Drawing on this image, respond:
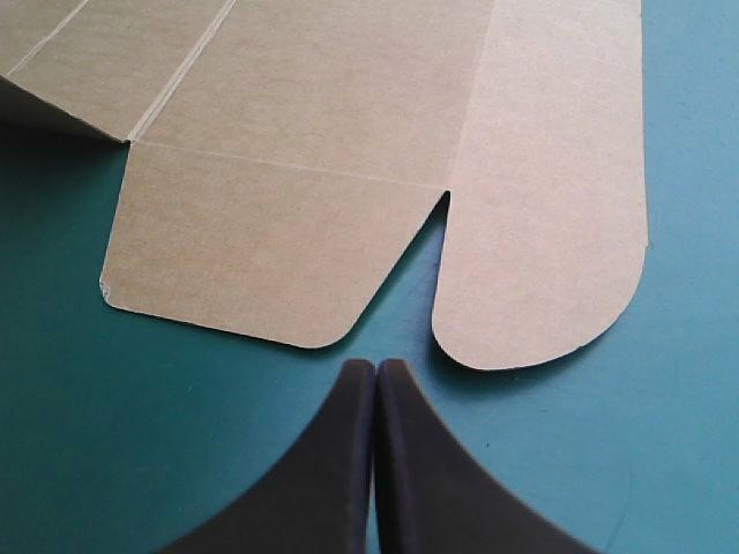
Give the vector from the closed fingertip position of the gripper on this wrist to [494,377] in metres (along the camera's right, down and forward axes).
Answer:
(0.053, 0.023, 0.123)

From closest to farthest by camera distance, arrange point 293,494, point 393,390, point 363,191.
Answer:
point 293,494
point 393,390
point 363,191

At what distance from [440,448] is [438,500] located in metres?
0.014

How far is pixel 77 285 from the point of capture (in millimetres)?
271

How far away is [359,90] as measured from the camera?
1.142 ft

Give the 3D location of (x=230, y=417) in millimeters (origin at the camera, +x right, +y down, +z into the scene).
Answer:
(-57, 69, 235)

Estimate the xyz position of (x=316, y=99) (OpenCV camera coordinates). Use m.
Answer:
(-0.031, -0.090, 0.343)

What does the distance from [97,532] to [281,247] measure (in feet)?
0.455

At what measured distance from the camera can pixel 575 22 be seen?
0.392 meters

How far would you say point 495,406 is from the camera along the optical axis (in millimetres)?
238

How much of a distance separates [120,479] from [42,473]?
3.1 cm

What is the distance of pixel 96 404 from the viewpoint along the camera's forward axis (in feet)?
0.781

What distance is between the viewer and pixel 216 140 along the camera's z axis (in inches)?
12.72

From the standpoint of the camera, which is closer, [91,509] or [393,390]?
[393,390]

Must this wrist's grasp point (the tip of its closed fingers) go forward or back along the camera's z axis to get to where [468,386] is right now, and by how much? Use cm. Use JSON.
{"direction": "forward", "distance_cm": 12.1}

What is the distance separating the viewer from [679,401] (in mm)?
241

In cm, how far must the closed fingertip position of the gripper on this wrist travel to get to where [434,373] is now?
12.8

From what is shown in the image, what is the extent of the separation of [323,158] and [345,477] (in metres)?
0.254

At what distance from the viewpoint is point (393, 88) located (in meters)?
0.350

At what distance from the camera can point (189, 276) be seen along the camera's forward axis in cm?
27.3

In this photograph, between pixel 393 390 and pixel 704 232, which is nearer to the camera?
pixel 393 390

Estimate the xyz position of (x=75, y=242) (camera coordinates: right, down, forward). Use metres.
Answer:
(-0.145, -0.004, 0.284)

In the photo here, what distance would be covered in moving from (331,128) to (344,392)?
0.248 meters

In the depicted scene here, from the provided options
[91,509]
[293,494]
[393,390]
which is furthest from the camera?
[91,509]

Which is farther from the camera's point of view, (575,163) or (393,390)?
(575,163)

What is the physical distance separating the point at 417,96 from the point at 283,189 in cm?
10.6

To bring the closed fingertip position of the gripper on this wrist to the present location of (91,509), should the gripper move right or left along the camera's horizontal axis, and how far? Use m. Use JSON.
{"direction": "left", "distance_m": 0.105}
